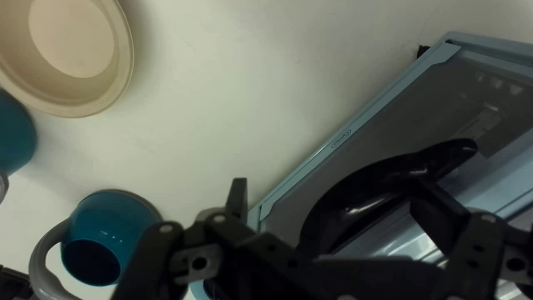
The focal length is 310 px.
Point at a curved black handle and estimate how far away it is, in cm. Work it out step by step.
Location: (365, 196)
Edge pixels: (299, 240), (449, 140)
Size in the image = sqrt((449 - 299)**2 + (240 - 140)**2) = 180 px
Actual size ~ 10.5 cm
Depth = focal length * actual size / size in the image = 310 * 10.5 / 180 = 18.1 cm
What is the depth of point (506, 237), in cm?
10.8
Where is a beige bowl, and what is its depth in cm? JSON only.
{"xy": [67, 45], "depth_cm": 32.8}
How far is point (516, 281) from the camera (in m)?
0.115
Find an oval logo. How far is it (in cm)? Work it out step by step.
Location: (344, 134)
Edge pixels: (332, 147), (350, 129)
Size in the image = sqrt((350 - 332)**2 + (147 - 129)**2) = 25 px
Actual size ~ 2.5 cm
Depth = focal length * actual size / size in the image = 310 * 2.5 / 25 = 31.0 cm
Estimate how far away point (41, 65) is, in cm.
33.2
